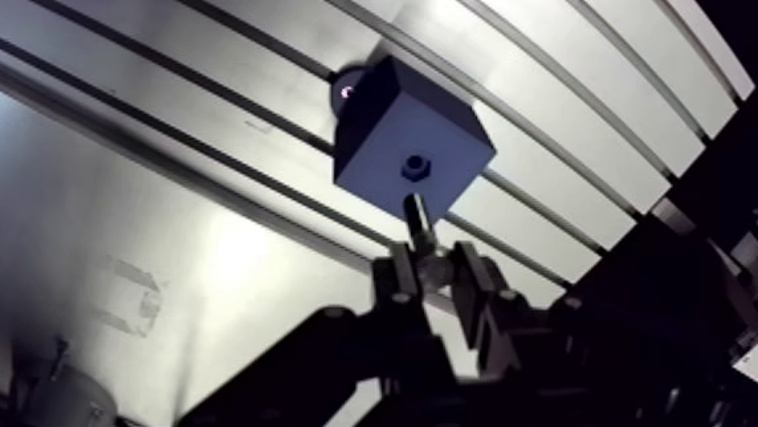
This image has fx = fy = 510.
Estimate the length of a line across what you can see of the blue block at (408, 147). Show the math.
Real span ≈ 9.9 cm
Opposite edges: (343, 107), (467, 184)
Span in pixels = √((467 - 343)² + (184 - 107)²) = 146 px
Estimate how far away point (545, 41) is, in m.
0.331
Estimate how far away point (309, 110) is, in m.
0.364
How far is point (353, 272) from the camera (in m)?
0.437
